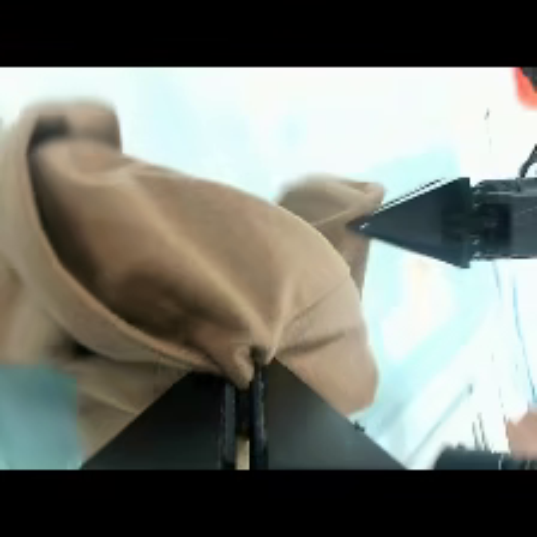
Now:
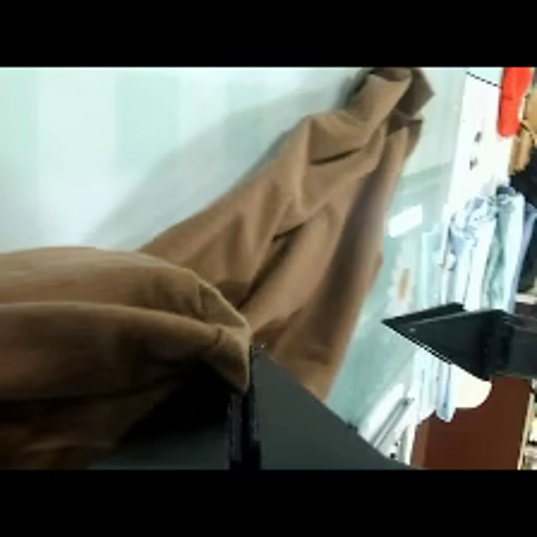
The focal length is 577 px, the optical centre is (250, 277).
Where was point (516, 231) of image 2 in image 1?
out of view
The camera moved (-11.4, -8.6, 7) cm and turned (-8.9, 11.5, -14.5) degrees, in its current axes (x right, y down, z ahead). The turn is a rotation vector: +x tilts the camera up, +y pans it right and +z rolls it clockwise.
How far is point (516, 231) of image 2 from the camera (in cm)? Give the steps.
Match in image 1: out of view, so can't triangulate
Depth by eye: about 112.9 cm
